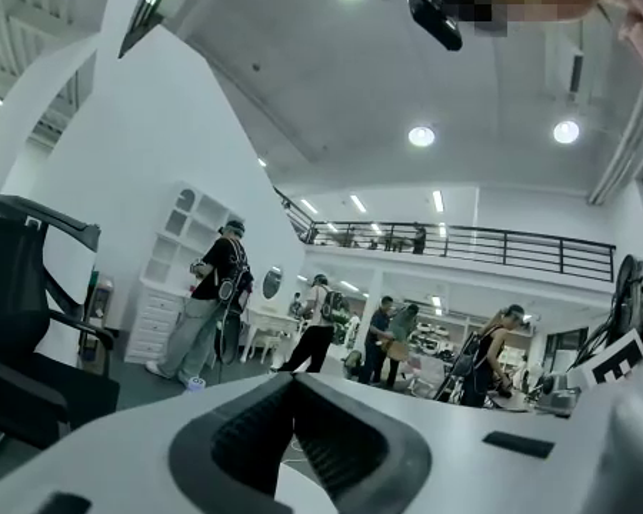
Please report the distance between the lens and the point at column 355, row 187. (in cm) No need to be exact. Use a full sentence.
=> The distance between the lens and the point at column 355, row 187 is 714 cm.
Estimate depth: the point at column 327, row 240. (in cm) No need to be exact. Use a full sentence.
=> The point at column 327, row 240 sits 654 cm from the camera.
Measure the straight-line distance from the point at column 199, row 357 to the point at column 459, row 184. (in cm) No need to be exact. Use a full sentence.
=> The vector from the point at column 199, row 357 to the point at column 459, row 184 has a length of 736 cm.
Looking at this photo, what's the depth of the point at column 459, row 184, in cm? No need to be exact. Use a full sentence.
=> Relative to the camera, the point at column 459, row 184 sits at a depth of 584 cm.
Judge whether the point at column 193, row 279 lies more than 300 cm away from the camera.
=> no
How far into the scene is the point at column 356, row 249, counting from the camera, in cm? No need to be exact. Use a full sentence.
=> The point at column 356, row 249 appears at a camera distance of 551 cm.
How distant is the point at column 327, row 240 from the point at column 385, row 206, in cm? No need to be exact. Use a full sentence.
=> Measured in 3D, the distance from the point at column 385, row 206 to the point at column 327, row 240 is 294 cm.
